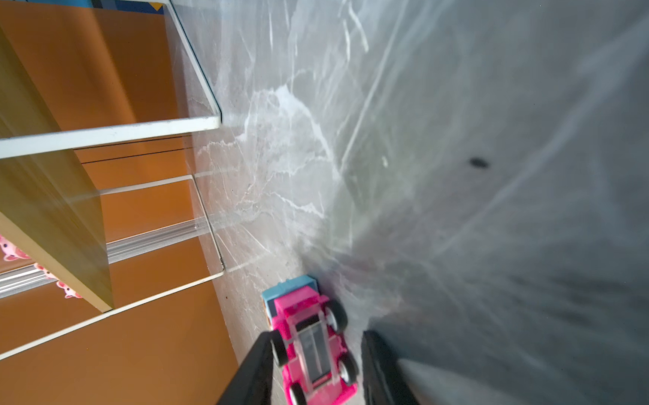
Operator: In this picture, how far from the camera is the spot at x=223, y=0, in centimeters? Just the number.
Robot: 14.0
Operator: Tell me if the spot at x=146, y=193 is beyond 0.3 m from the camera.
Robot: yes
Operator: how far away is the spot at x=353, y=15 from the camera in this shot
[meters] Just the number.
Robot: 0.066
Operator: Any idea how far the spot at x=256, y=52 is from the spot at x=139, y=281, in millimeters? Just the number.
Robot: 844
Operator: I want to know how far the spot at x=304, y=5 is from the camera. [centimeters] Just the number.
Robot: 8.2
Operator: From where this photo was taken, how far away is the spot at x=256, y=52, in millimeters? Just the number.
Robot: 120
